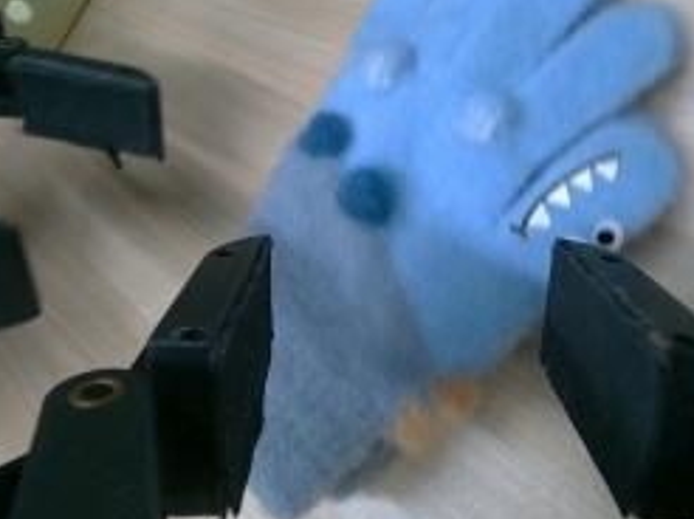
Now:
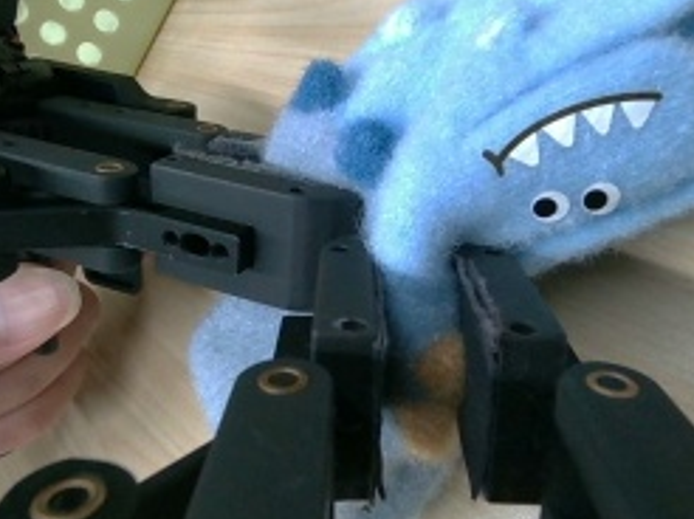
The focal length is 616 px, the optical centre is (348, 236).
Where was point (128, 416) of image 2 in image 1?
[77, 345]
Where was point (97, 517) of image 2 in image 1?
on the gripper
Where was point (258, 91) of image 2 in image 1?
[215, 47]
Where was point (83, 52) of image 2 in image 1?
out of view
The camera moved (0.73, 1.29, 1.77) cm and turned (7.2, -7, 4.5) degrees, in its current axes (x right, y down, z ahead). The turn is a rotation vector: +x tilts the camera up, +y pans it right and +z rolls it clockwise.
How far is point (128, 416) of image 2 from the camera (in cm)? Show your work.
In image 1: (77, 345)
Lens distortion: small
With the camera's turn undone = (77, 345) rotated by (-7.2, 7, -4.5) degrees = (168, 438)
Disparity in x = 168 - 128 = 40 px
Pixels from centre = 168 - 348 = -180 px
Depth = (focal length * move right - pixels from centre * move ahead) / disparity = (616 * 0.73 - (-180) * 1.77) / 40 = (449.68 - (-318.6)) / 40 = 768.28 / 40 = 19.2 cm
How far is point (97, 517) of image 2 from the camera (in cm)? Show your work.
In image 1: it moves with the camera, so can't triangulate
Depth by eye: about 5.1 cm
